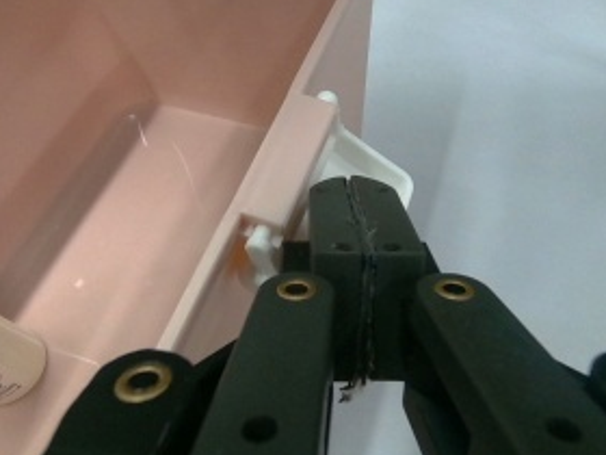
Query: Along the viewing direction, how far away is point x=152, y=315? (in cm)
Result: About 21.5 centimeters
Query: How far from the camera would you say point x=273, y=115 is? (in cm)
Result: About 25.4 centimeters
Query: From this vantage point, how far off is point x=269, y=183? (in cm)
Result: About 8.0 centimeters
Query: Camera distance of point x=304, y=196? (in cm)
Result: About 8.7 centimeters
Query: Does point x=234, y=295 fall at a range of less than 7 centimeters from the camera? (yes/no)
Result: No
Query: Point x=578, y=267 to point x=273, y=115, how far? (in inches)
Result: About 6.7 inches
